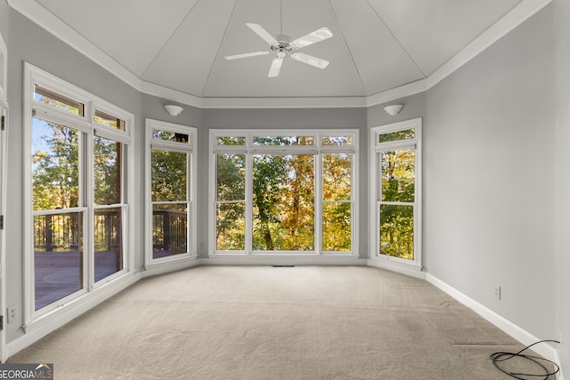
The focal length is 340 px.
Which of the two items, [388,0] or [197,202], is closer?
[388,0]

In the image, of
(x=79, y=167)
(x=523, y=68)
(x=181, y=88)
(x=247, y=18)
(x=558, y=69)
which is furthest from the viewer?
(x=181, y=88)

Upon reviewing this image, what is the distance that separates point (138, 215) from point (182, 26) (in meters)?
2.55

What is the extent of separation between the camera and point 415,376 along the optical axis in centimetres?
233

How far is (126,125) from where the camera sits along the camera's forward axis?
4.48 metres

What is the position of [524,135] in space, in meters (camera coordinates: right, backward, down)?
(2.02, -2.85, -0.46)

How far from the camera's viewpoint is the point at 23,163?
276 centimetres

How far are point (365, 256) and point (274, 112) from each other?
2861 mm

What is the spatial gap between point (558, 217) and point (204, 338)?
9.42 ft

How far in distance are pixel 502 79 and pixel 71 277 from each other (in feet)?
15.2

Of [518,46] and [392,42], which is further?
[392,42]

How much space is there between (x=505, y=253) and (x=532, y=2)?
2.15 m

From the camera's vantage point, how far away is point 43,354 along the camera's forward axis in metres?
2.62

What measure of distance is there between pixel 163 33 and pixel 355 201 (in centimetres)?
370

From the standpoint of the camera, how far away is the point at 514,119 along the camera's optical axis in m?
2.98

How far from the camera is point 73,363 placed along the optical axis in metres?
2.48

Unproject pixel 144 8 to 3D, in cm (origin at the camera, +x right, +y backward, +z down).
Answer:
(-149, -358, -192)

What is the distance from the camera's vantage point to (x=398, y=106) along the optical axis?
195 inches

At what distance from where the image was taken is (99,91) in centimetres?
381

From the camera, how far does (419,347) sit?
9.06 ft

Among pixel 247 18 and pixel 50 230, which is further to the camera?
pixel 247 18

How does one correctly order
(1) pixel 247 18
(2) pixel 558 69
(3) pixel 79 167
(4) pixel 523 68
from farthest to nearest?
(1) pixel 247 18 > (3) pixel 79 167 > (4) pixel 523 68 > (2) pixel 558 69

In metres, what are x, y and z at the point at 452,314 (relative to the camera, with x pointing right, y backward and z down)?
(1.71, -3.47, 1.28)
